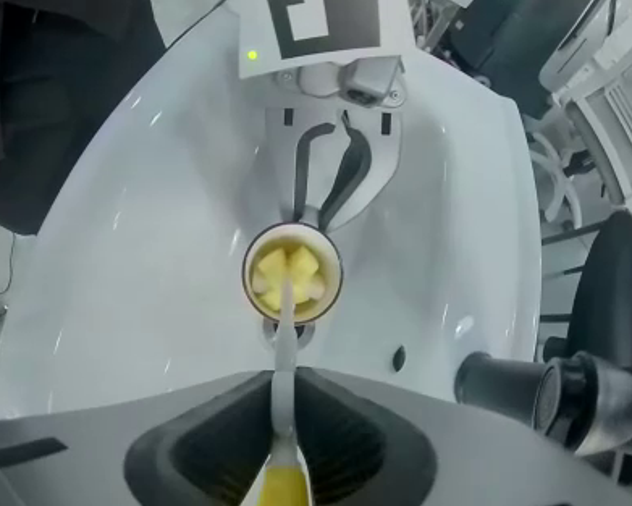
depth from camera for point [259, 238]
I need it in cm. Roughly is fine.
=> Depth: 18 centimetres.
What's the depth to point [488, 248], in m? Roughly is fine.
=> Point [488, 248] sits about 0.20 metres away.
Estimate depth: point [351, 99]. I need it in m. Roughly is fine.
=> 0.13 metres from the camera.
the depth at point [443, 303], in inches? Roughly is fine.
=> Approximately 7 inches.
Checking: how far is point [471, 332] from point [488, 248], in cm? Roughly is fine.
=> It comes to 8 centimetres.
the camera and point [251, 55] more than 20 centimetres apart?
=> No
